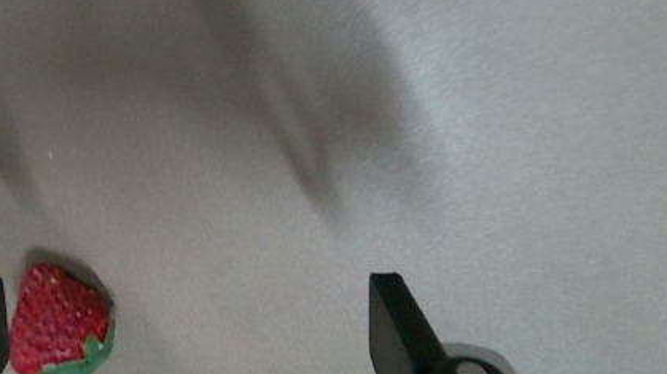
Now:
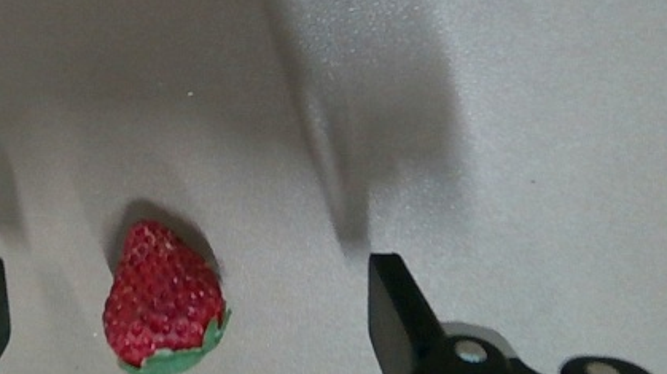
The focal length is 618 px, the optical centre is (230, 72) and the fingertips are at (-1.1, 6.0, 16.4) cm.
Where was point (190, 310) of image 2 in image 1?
[69, 329]
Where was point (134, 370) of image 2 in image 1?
out of view
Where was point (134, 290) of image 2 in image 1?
[24, 320]
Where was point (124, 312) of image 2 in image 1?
[17, 339]
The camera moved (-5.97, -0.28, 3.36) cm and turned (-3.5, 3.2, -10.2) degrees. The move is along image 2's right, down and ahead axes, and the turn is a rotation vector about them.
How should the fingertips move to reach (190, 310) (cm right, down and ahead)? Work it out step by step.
Match in image 1: (69, 329)
Lens distortion: small
Corrected for the turn = (69, 329) rotated by (3.5, -3.2, 10.2) degrees = (-4, 255)
Shift in x = -4 - 190 = -194 px
Pixels from centre = -4 - 230 = -234 px
Depth = (focal length × move right - pixels from centre × move ahead) / shift = (618 × (-5.97) - (-234) × 3.36) / (-194) = (-3689.46 - (-786.24)) / (-194) = -2903.22 / (-194) = 15.0 cm
Right of the camera = (x - centre x) × depth / focal length = (190 - 230) × 15.0 / 618 = -1.0 cm
Down from the camera = (y - centre y) × depth / focal length = (310 - 72) × 15.0 / 618 = 5.8 cm
Offset = (right, down, depth) - fingertips = (-1.0, 5.8, 15.0) - (-1.1, 6.0, 16.4) = (0.1, -0.2, -1.4) cm
If I closed now, would that point be between the fingertips? yes
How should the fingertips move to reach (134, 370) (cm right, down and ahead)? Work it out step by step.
Match in image 1: out of view, so can't triangulate
Depth ≈ 14.7 cm
Right of the camera = (x - centre x) × depth / focal length = (134 - 230) × 14.7 / 618 = -2.3 cm
Down from the camera = (y - centre y) × depth / focal length = (370 - 72) × 14.7 / 618 = 7.1 cm
Offset = (right, down, depth) - fingertips = (-2.3, 7.1, 14.7) - (-1.1, 6.0, 16.4) = (-1.2, 1.1, -1.7) cm
If I closed now, would that point be between the fingertips? yes
